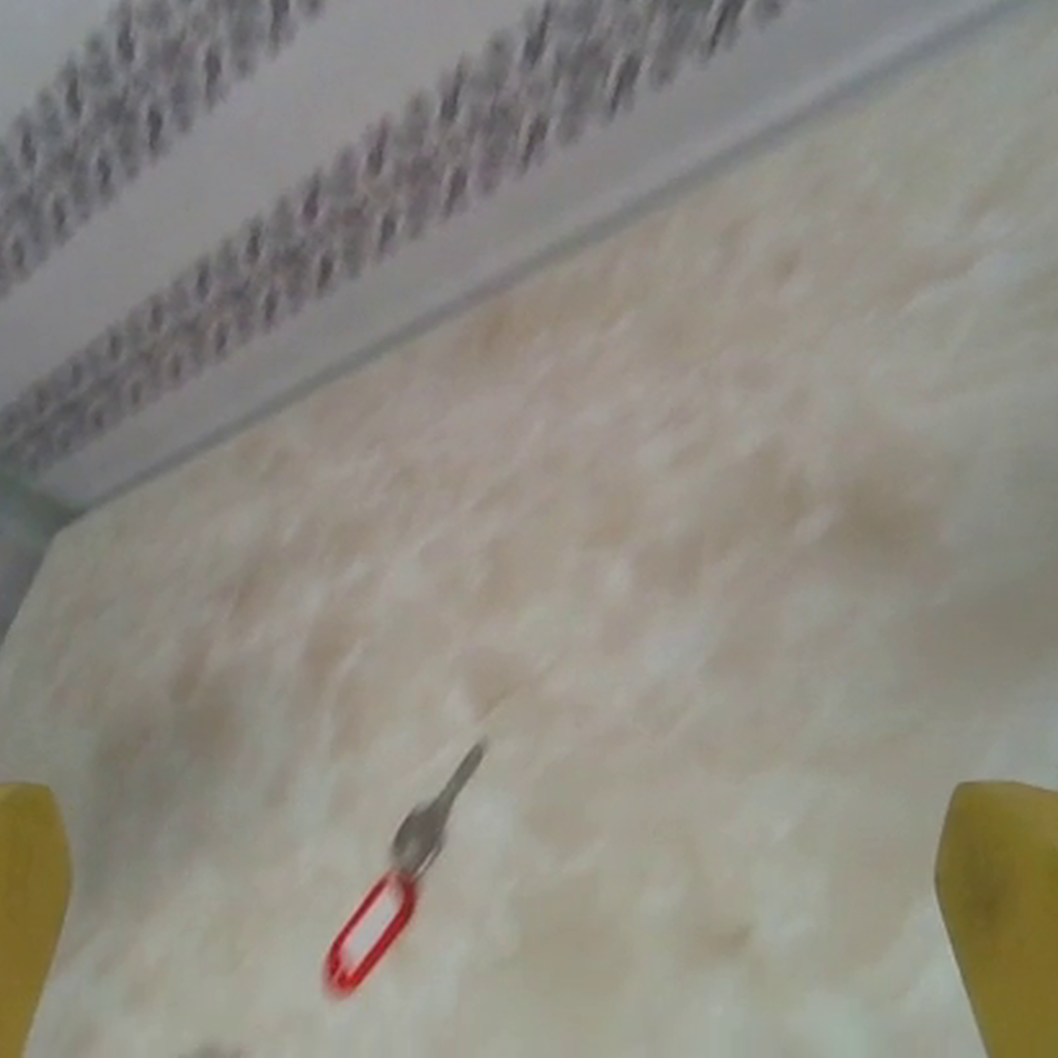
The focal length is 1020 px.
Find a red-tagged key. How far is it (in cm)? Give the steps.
Position in the image: (385, 909)
Edge pixels: (330, 989), (410, 877)
Apparent size = sqrt((410 - 330)**2 + (989 - 877)**2) = 138 px
Physical size ~ 5.0 cm
Depth = focal length * physical size / apparent size = 1020 * 5.0 / 138 = 37.0 cm
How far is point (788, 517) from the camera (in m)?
0.346
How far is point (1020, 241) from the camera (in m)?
0.342
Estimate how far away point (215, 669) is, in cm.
57.1
